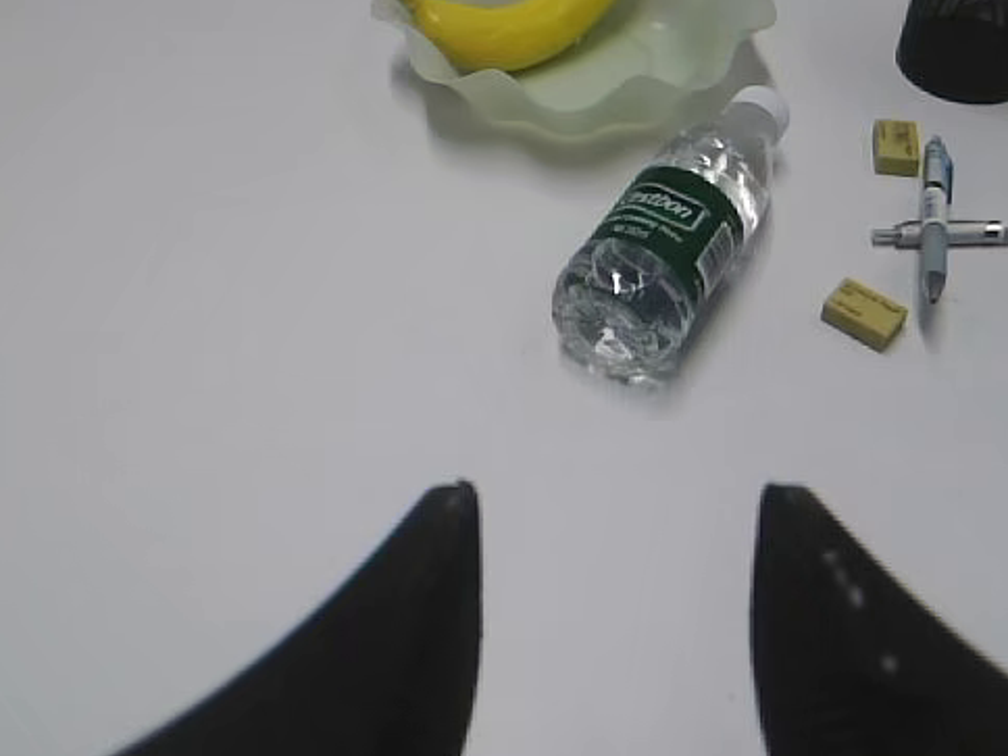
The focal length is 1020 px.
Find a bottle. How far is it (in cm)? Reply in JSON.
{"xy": [636, 288], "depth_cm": 41.5}
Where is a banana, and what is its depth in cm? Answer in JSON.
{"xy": [511, 38], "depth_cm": 57.2}
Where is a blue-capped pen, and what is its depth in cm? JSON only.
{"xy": [936, 180], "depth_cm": 51.1}
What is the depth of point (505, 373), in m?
0.446
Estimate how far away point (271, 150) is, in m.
0.547
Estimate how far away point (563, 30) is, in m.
0.587
